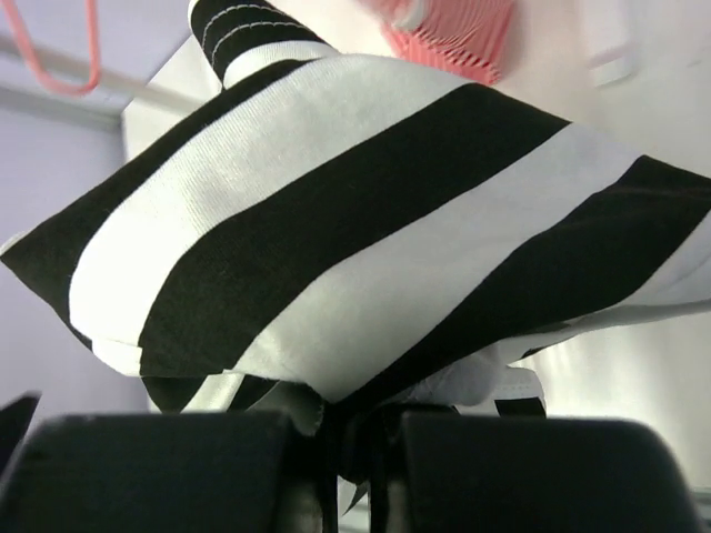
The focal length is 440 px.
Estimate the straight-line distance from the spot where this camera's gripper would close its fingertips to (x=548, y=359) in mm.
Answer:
273

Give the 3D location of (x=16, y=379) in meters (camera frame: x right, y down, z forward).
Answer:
(-0.589, 0.185, 0.737)

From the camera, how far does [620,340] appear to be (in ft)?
1.078

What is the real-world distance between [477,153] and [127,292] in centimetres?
7.5

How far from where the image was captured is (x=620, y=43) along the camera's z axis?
12.90 inches

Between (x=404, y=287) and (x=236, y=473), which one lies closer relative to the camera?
(x=236, y=473)

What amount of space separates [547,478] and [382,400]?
5.1 cm

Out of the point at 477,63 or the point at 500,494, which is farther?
the point at 477,63

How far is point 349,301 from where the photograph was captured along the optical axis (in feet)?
0.260

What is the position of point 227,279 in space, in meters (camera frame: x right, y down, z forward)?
(-0.024, 0.001, 0.080)

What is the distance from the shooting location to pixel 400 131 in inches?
3.54

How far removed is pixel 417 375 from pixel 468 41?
1.068 ft

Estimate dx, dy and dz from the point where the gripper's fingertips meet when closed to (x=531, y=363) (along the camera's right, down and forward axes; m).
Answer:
(0.149, 0.060, 0.222)

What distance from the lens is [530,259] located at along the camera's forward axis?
0.084 m

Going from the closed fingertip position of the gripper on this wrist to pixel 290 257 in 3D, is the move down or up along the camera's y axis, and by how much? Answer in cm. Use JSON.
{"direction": "up", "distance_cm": 2.2}

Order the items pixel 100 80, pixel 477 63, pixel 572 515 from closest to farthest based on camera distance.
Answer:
pixel 572 515 → pixel 477 63 → pixel 100 80

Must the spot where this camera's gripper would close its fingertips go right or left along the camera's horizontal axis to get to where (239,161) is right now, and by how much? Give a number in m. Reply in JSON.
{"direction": "left", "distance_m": 0.022}

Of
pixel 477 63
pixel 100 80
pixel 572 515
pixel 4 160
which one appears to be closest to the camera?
pixel 572 515

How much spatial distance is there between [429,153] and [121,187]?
0.062 m

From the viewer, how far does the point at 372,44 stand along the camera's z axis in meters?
0.485

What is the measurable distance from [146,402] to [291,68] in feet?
3.140

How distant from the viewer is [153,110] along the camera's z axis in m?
0.834

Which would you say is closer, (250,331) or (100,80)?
(250,331)

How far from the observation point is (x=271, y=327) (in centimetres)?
7.8

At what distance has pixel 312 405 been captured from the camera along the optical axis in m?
0.077

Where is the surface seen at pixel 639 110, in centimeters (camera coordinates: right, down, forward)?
(20.8, -12.0, 32.0)
